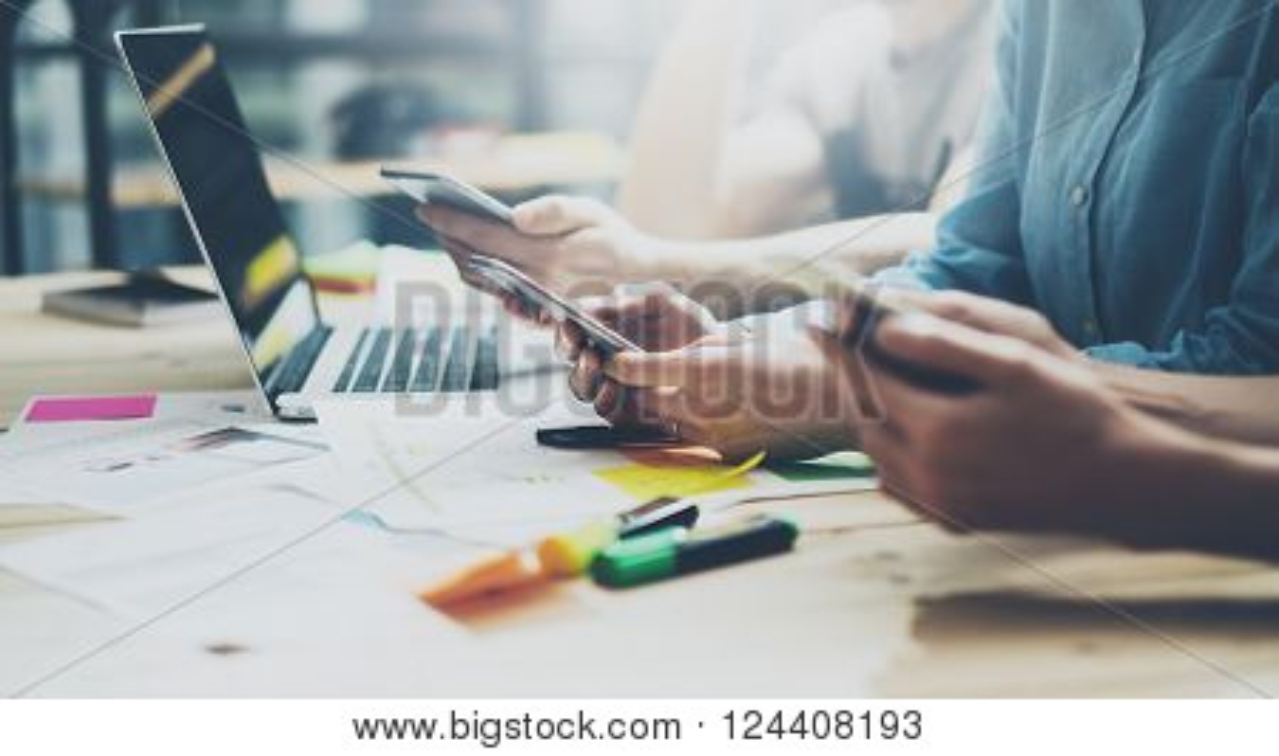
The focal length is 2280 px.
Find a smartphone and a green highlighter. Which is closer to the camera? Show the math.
Smartphone: pixel (547, 302), depth ≈ 135.5 cm
Green highlighter: pixel (692, 549), depth ≈ 116.0 cm
Comparison: 116.0 < 135.5
Answer: green highlighter
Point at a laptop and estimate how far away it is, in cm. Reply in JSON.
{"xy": [271, 248], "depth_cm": 155.6}
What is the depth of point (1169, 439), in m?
1.199
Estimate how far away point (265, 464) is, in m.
1.304
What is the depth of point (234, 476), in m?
1.288
